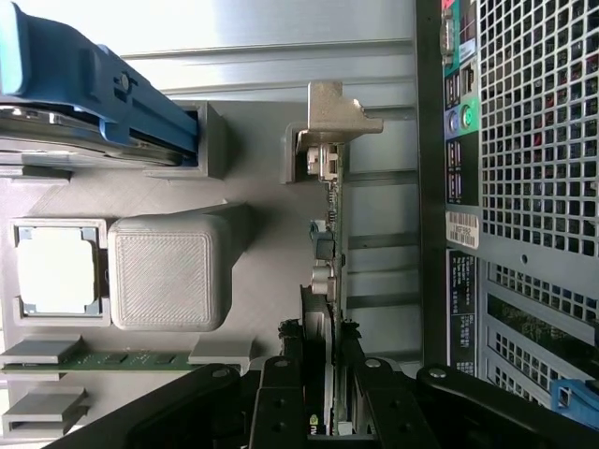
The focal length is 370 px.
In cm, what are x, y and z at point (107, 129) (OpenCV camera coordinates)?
(-5.1, -2.6, 9.7)

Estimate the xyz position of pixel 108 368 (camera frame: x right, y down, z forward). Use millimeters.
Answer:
(-110, 80, 210)

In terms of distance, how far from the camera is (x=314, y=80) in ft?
0.741

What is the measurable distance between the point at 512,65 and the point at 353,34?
0.106m

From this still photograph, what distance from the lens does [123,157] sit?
0.474 feet

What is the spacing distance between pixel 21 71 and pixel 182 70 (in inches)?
6.87

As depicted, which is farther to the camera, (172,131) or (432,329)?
(432,329)

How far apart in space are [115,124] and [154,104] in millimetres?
30

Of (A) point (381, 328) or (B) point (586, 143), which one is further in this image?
(A) point (381, 328)

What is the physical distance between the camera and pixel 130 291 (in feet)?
0.295

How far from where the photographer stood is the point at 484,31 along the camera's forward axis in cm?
16.6

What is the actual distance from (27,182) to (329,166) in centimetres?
19.5

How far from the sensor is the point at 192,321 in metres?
0.091

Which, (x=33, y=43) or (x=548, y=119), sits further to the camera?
(x=548, y=119)

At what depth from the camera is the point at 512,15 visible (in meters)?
0.146

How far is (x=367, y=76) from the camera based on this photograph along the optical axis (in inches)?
8.88

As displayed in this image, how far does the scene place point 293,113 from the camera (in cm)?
22.3

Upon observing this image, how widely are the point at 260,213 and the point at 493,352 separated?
0.159 meters

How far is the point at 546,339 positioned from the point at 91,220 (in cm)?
24.5

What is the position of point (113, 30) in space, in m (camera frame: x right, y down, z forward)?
(-0.112, -0.121, 0.221)

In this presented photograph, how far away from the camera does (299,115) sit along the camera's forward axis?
0.223 metres

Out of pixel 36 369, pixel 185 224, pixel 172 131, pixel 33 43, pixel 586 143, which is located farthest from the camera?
pixel 36 369

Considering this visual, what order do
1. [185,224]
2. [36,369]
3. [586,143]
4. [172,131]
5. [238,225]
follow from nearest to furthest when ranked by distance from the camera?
[185,224], [586,143], [172,131], [238,225], [36,369]
